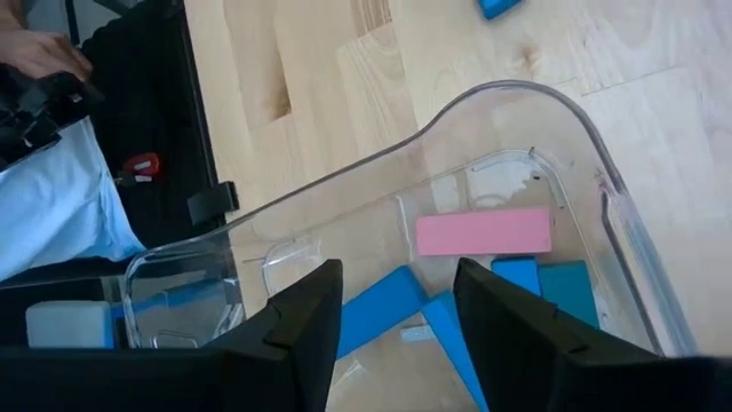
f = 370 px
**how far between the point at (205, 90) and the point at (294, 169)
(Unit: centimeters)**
About 12.1 centimeters.

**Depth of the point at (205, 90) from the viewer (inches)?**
About 12.9 inches.

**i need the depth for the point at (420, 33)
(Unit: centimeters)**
About 24.0 centimeters.

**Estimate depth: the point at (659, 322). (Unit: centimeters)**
About 19.1 centimeters.

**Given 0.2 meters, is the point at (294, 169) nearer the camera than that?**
No.

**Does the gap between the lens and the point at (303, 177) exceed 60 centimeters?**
No.

